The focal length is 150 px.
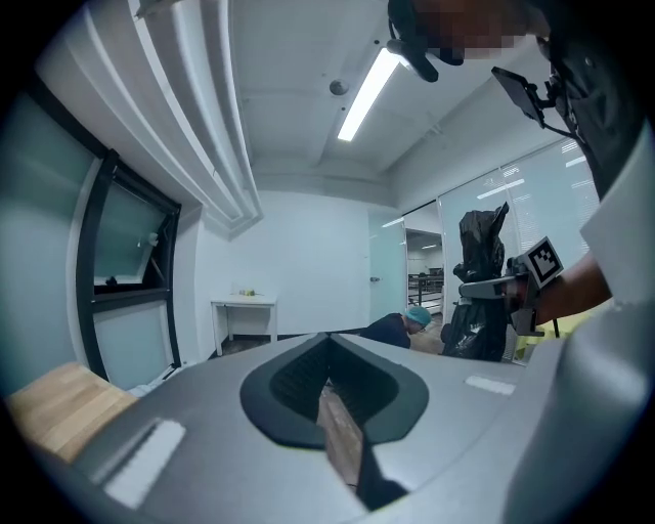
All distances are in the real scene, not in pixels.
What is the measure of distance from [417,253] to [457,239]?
132.4 cm

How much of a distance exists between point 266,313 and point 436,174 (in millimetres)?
3885

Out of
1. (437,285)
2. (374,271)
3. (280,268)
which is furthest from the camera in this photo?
(437,285)

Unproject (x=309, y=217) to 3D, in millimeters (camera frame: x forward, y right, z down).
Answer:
(2789, -304, -764)

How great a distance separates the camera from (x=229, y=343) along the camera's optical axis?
2065 millimetres

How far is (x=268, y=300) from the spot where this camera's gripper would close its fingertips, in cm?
214.6

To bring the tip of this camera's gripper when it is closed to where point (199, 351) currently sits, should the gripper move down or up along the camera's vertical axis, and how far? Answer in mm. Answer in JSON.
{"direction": "down", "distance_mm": 923}

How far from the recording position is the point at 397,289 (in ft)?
10.24

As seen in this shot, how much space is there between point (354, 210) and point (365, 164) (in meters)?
1.30

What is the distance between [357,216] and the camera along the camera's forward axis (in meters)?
3.05

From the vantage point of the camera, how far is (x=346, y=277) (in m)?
2.85

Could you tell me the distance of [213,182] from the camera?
1363mm

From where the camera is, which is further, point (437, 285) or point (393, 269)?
point (437, 285)

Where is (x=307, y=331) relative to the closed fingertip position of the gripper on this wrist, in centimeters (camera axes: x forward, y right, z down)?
(246.9, -33.5, 123.6)

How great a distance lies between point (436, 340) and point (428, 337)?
0.19 meters

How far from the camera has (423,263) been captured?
3.35 m

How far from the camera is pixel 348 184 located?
3.11m

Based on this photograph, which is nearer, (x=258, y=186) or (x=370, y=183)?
(x=258, y=186)

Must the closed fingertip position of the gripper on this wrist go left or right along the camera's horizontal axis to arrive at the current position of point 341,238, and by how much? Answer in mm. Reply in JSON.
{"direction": "right", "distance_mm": 283}

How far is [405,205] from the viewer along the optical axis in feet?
10.17

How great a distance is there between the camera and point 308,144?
258.1cm

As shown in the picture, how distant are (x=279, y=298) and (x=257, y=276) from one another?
525 millimetres

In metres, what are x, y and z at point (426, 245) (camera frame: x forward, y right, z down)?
(3.445, 2.500, -0.339)

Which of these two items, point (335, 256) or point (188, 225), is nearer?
point (188, 225)

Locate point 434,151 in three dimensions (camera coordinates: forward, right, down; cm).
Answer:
(216.0, 200.5, -197.7)

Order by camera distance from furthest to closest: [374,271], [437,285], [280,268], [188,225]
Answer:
[437,285] → [374,271] → [280,268] → [188,225]

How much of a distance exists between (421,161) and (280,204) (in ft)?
9.53
